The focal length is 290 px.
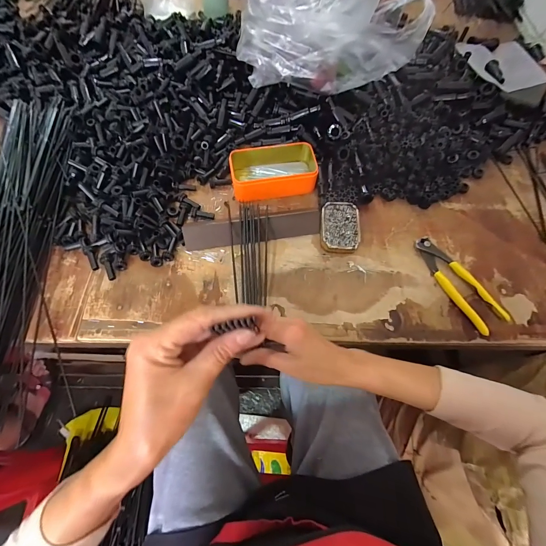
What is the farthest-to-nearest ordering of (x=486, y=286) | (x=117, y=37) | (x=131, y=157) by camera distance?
(x=117, y=37)
(x=131, y=157)
(x=486, y=286)

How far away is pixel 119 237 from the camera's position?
45.8cm

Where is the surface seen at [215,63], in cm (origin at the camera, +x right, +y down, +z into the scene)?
(-11.5, -42.0, 59.1)

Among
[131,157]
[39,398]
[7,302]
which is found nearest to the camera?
[7,302]

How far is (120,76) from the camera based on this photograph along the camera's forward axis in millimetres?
570

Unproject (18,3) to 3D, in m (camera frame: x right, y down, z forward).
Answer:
(-0.616, -0.653, 0.712)

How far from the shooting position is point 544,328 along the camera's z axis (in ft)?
1.364

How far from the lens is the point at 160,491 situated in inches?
16.85

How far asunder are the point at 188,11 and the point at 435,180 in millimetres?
669

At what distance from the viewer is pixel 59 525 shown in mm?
222

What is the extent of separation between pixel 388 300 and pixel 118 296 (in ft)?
1.321

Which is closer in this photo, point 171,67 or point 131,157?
point 131,157

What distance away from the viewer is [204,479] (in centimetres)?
42.2

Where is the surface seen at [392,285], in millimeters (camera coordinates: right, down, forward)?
(182, 19, 451)

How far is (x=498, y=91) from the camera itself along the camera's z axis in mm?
582

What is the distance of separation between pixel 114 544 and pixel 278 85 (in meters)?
1.169

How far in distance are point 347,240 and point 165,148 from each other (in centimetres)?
35.5

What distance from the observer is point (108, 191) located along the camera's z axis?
0.468 metres

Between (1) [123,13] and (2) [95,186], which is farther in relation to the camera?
(1) [123,13]

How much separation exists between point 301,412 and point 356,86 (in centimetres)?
57.7

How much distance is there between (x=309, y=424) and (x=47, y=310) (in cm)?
42.7

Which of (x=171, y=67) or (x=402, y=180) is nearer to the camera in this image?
(x=402, y=180)

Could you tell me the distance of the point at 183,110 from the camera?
1.732 ft
